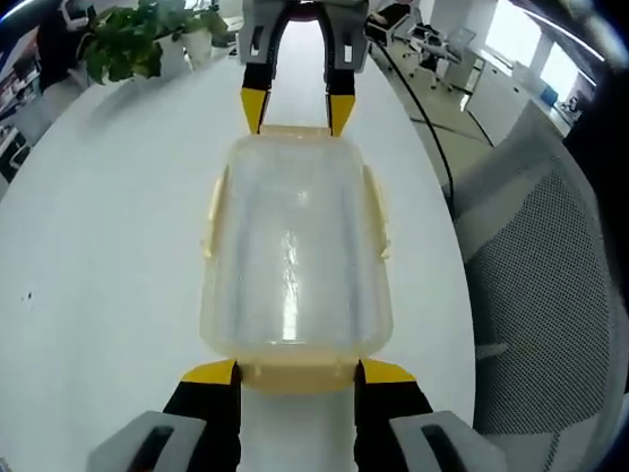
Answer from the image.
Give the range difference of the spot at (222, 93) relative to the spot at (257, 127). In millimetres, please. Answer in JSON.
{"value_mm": 179}
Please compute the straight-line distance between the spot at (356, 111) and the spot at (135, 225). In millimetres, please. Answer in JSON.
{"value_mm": 363}
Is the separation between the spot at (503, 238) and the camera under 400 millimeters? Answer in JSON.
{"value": true}
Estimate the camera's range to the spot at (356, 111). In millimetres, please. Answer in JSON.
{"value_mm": 355}
